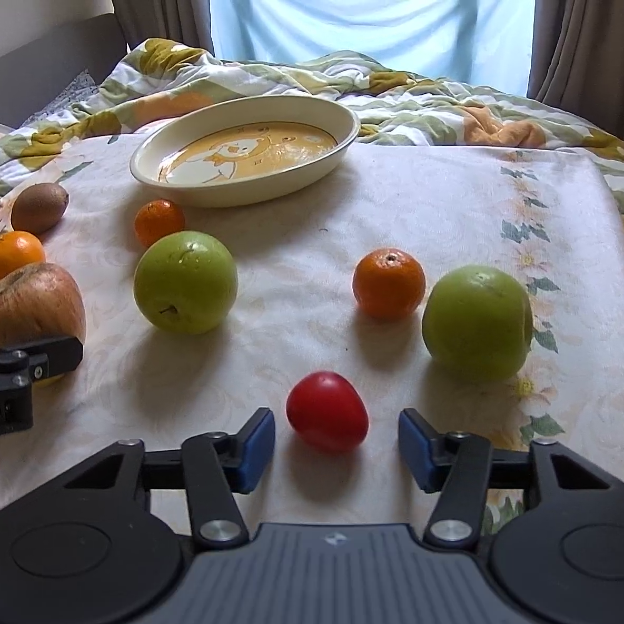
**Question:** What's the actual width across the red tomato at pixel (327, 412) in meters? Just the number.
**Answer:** 0.028

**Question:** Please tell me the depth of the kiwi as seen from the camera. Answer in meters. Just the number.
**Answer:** 0.265

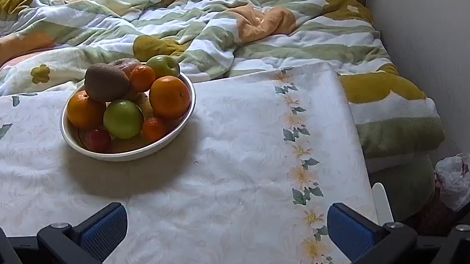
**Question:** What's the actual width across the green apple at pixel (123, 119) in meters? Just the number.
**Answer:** 0.052

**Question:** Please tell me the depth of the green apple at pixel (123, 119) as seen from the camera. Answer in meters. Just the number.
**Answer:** 0.394

